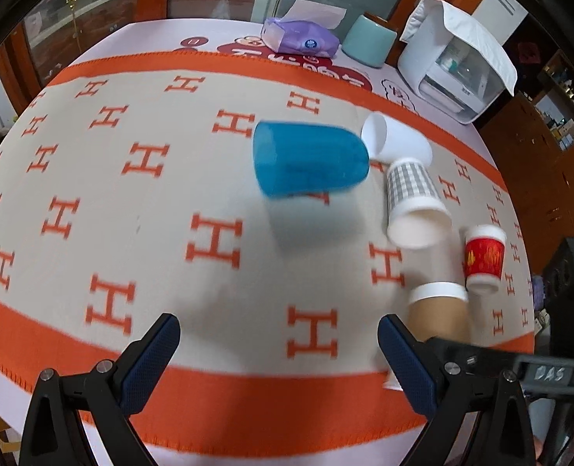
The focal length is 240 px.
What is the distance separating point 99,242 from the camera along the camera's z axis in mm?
166

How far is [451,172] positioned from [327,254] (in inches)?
13.06

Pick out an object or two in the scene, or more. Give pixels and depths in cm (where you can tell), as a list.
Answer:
- red cup [483, 257]
- white appliance [460, 63]
- blue plastic cup [309, 162]: 19.6 cm
- pale green container [368, 39]
- orange-and-cream H-pattern cloth [121, 202]: 18.5 cm
- white cup [396, 142]: 25.1 cm

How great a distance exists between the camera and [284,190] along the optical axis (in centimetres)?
20.6

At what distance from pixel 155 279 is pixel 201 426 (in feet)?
0.41

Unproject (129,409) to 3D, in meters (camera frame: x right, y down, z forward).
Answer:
(-0.053, 0.058, 0.051)

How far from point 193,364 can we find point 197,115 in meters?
0.26

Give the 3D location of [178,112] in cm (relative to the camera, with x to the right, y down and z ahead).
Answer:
(-12.9, -14.9, 24.5)

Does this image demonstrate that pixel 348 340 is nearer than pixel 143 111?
Yes

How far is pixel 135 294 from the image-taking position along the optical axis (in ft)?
0.53

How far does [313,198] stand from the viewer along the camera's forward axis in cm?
24.1

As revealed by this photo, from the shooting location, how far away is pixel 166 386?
0.14 metres

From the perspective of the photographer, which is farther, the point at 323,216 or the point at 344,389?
the point at 323,216

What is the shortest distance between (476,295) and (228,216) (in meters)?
0.35

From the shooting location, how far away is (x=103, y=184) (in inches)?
7.32

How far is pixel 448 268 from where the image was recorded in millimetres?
262

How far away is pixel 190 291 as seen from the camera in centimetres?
17.4

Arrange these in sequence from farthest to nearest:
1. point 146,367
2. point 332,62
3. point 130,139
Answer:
point 332,62
point 130,139
point 146,367
